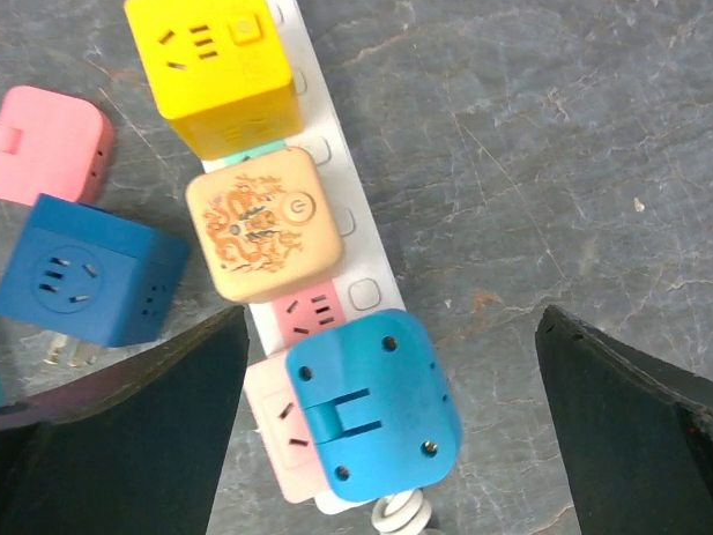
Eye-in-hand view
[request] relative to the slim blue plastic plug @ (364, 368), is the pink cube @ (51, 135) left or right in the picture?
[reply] Left
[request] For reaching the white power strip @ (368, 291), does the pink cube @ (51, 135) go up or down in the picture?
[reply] Down
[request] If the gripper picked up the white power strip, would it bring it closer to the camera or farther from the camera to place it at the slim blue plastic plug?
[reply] Closer
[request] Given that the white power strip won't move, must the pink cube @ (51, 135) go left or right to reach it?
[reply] Right
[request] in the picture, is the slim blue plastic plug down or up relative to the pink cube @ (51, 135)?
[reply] Down
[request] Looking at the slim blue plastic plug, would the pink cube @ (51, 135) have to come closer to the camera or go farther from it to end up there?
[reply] Closer
